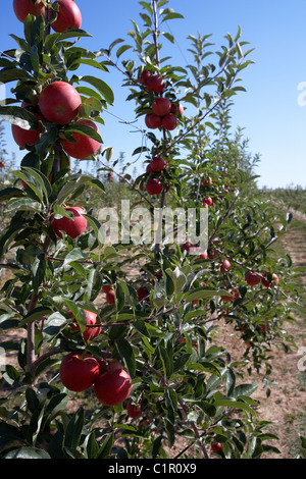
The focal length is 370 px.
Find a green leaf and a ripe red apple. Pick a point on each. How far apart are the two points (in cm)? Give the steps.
Green leaf: pixel (63, 37), depth ≈ 70.1 cm
Ripe red apple: pixel (59, 102), depth ≈ 66.3 cm
Offset across the image ≈ 13.7 cm
Depth offset = 70.1 − 66.3 = 3.8 cm
Distance = √(offset across the image² + depth offset²) = √(13.7² + 3.8²) = 14.2 cm
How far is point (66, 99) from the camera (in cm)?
66.4
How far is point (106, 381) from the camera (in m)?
0.680
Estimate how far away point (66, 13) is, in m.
0.738
